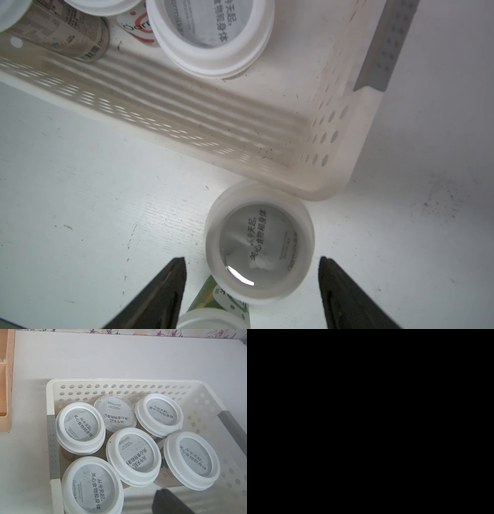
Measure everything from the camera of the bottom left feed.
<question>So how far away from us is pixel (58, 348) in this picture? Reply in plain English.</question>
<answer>The depth is 44.0 centimetres.</answer>
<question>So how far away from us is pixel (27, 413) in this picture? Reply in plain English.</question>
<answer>The depth is 32.0 centimetres.</answer>
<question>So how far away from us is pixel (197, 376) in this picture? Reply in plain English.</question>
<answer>The depth is 56.4 centimetres.</answer>
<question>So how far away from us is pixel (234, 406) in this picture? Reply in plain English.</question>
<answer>The depth is 53.9 centimetres.</answer>
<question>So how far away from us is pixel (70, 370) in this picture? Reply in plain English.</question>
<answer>The depth is 41.7 centimetres.</answer>
